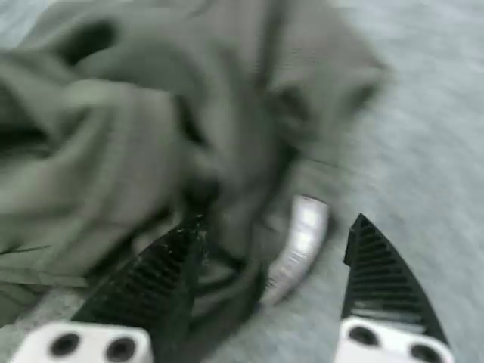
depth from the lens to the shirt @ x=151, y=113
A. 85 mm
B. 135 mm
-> B. 135 mm
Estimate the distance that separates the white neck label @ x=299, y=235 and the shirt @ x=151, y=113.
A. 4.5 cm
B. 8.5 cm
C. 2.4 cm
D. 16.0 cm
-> B. 8.5 cm
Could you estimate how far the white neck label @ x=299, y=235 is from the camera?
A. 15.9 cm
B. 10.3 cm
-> A. 15.9 cm
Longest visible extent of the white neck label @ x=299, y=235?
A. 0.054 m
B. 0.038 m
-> A. 0.054 m
